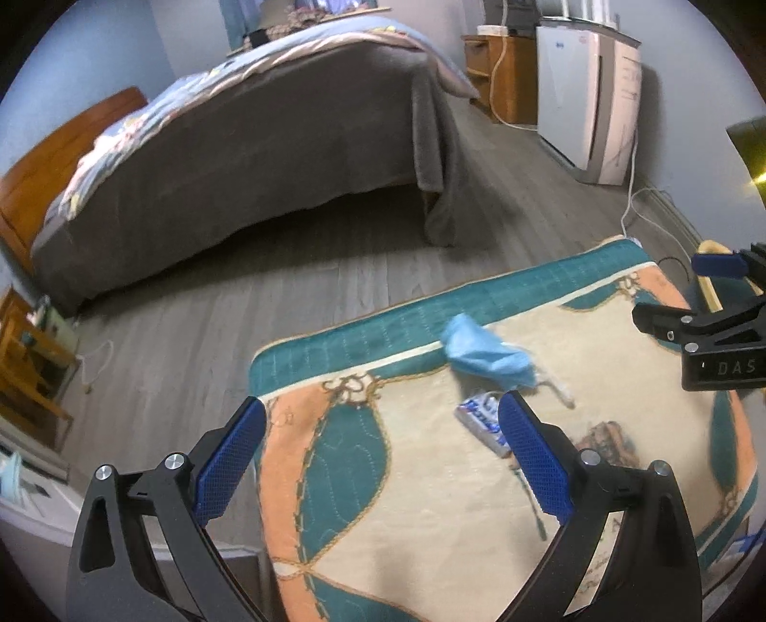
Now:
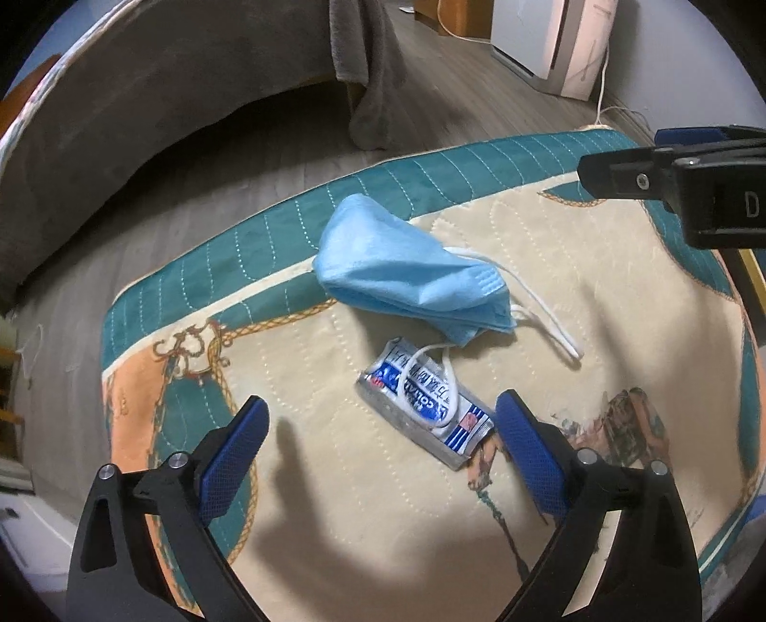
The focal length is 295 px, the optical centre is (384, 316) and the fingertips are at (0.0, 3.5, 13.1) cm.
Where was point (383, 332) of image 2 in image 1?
[468, 384]
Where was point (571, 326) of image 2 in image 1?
[570, 385]
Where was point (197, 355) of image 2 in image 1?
[358, 391]
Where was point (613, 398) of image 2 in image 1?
[595, 425]
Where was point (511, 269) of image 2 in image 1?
[536, 353]
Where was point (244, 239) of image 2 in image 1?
[388, 327]
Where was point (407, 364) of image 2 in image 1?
[481, 400]
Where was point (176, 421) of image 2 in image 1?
[334, 430]
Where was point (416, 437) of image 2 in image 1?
[483, 439]
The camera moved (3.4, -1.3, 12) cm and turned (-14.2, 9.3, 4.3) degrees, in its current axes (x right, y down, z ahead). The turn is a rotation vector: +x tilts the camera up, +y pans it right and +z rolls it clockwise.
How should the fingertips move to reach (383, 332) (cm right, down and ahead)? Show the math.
Same point in image 1: (468, 384)
Lens distortion: too large to triangulate
Depth by eye ≈ 13.0 cm
Right of the camera = (x − centre x) × depth / focal length = (383 − 384) × 13.0 / 295 = 0.0 cm
Down from the camera = (y − centre y) × depth / focal length = (332 − 316) × 13.0 / 295 = 0.7 cm
From the fingertips = (right, down, depth) − fingertips = (0.0, 0.7, 13.0) − (0.0, 3.5, 13.1) = (0.0, -2.8, -0.1) cm
Between the fingers? no
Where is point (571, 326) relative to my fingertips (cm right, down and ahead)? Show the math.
Same point in image 1: (570, 385)
Lens distortion: too large to triangulate
Depth by eye ≈ 12.6 cm
Right of the camera ≈ 9.4 cm
Down from the camera ≈ 0.5 cm
From the fingertips = (right, down, depth) − fingertips = (9.4, 0.5, 12.6) − (0.0, 3.5, 13.1) = (9.4, -3.0, -0.5) cm
Between the fingers? no
